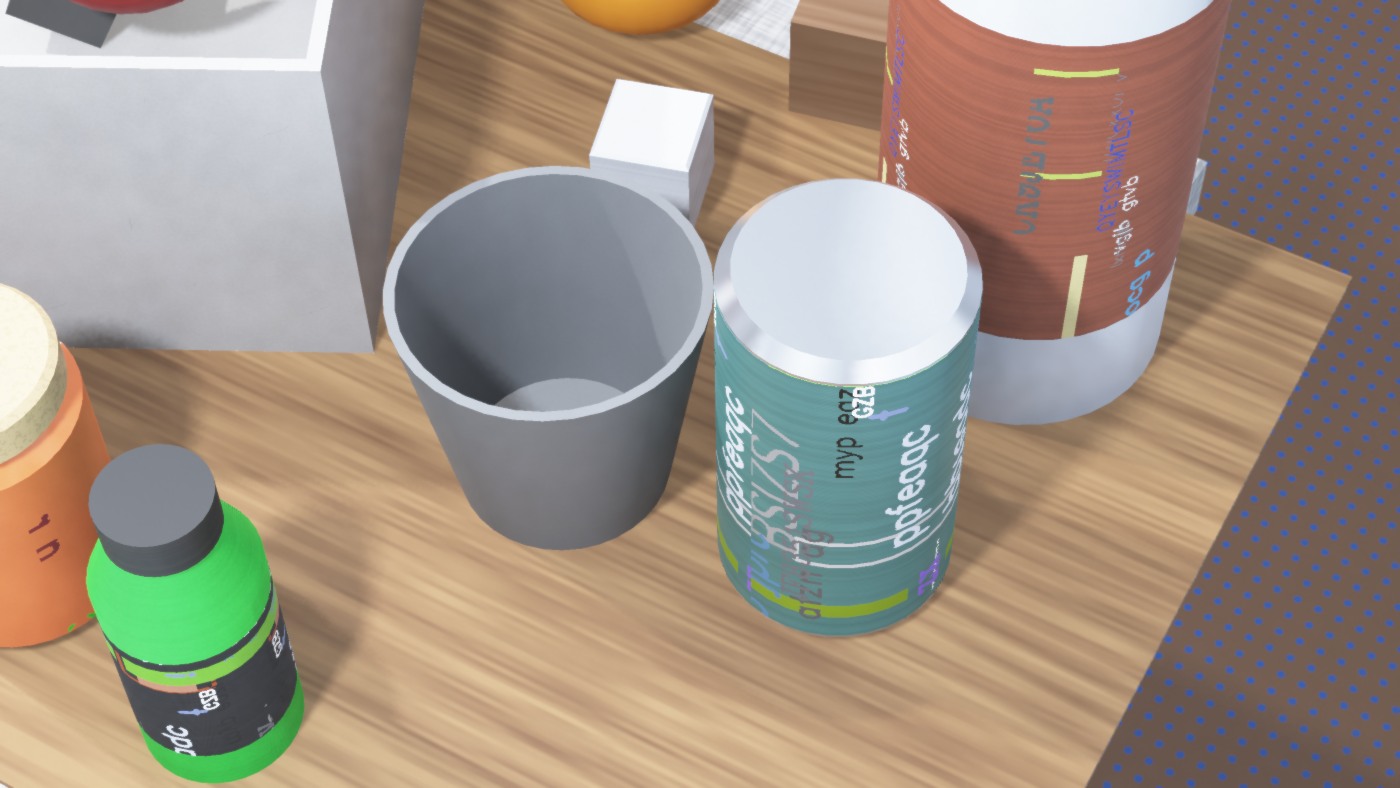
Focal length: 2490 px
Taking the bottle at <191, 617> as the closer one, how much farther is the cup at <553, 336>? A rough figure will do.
12 cm

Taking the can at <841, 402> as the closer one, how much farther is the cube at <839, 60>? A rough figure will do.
19 cm

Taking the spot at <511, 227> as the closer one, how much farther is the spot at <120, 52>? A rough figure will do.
13 cm

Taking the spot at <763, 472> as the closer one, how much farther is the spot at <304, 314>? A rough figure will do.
10 cm

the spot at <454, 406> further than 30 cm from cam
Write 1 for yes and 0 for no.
1

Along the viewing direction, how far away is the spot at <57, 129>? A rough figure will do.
68 cm

